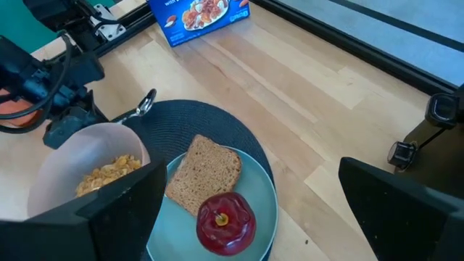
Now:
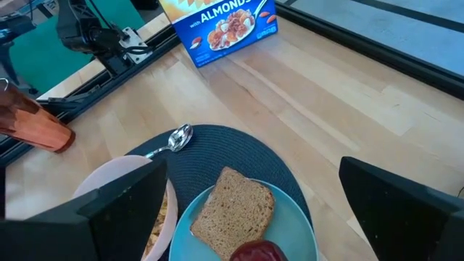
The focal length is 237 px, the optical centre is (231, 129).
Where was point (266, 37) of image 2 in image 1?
[239, 20]
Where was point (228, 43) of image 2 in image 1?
[202, 24]
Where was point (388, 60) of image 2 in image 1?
[345, 45]
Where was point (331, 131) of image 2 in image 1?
[294, 105]
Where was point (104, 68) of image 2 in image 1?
[74, 43]
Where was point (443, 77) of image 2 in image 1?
[387, 61]
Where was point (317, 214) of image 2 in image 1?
[279, 176]
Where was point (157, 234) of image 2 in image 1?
hidden
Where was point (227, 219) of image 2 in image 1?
[198, 181]
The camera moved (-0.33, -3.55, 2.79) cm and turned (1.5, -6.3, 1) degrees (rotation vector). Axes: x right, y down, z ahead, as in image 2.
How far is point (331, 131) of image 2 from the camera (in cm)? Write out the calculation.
In image 1: (294, 105)
Lens distortion: small
Corrected for the turn = (294, 105) rotated by (-1.5, 6.3, -1) degrees = (322, 109)
Disparity in y = 109 - 131 = -22 px
Pixels from centre = 109 - 129 = -20 px
Depth = (focal length * move down - pixels from centre * move ahead) / disparity = (237 * (-3.55) - (-20) * 2.79) / (-22) = (-841.35 - (-55.8)) / (-22) = -785.55 / (-22) = 35.7 cm
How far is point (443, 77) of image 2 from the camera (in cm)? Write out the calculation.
In image 1: (387, 61)
Lens distortion: small
Corrected for the turn = (387, 61) rotated by (-1.5, 6.3, -1) degrees = (425, 59)
Disparity in x = 425 - 443 = -18 px
Pixels from centre = 425 - 231 = 194 px
Depth = (focal length * move right - pixels from centre * move ahead) / disparity = (237 * (-0.33) - 194 * 2.79) / (-18) = (-78.21 - 541.26) / (-18) = -619.47 / (-18) = 34.4 cm
